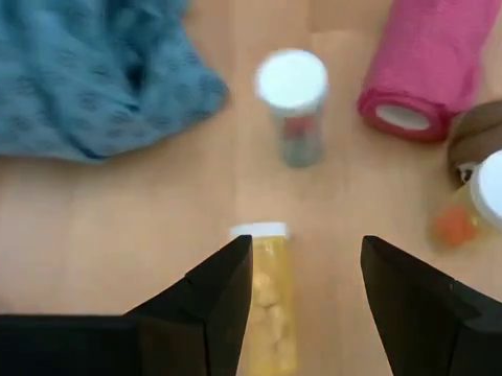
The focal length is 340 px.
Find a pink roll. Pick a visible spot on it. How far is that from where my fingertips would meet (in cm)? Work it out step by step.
Where the fingertips would meet: at (304, 249), depth ≈ 11.0 cm
Pink roll: at (421, 79), depth ≈ 17.1 cm
Forward = object depth - fingertip depth = 17.1 - 11.0 = 6.1 cm
Right of the fingertips ≈ 6.6 cm
Down from the fingertips ≈ -7.5 cm
Straight-line distance = √(forward² + right² + down²) = √(6.1² + 6.6² + (-7.5)²) = 11.7 cm
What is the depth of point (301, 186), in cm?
20.0
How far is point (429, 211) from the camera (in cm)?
18.5
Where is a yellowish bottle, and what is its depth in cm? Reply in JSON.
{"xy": [271, 345], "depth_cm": 17.1}
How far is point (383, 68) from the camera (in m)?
0.174
